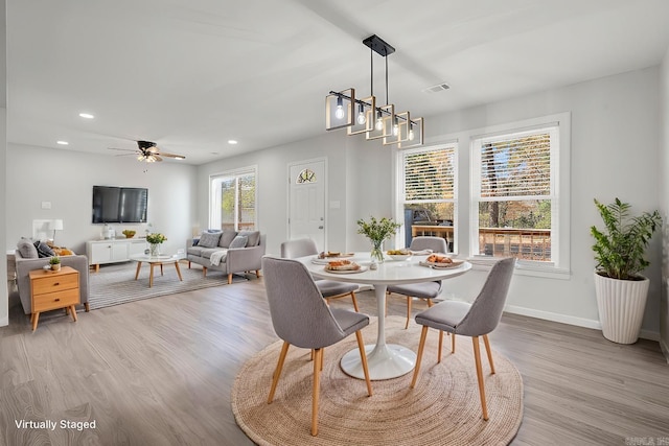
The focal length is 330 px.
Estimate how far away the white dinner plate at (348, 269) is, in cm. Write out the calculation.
Endpoints: (324, 268), (368, 268)
Actual size ≈ 28.3 cm
Apparent size = 368 − 324 = 44 px
Depth = focal length × actual size / apparent size = 330 × 28.3 / 44 = 212.2 cm
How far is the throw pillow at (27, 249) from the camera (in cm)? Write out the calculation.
Endpoints: (16, 249), (37, 250)
Actual size ≈ 24.1 cm
Apparent size = √((37 − 16)² + (250 − 249)²) = 21 px
Depth = focal length × actual size / apparent size = 330 × 24.1 / 21 = 378.7 cm
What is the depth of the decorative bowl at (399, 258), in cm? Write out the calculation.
Endpoints: (386, 257), (411, 257)
Actual size ≈ 19.7 cm
Apparent size = 411 − 386 = 25 px
Depth = focal length × actual size / apparent size = 330 × 19.7 / 25 = 260.0 cm
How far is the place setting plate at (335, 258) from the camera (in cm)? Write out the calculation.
Endpoints: (311, 260), (353, 258)
Actual size ≈ 34.1 cm
Apparent size = √((353 − 311)² + (260 − 258)²) = 42 px
Depth = focal length × actual size / apparent size = 330 × 34.1 / 42 = 267.9 cm
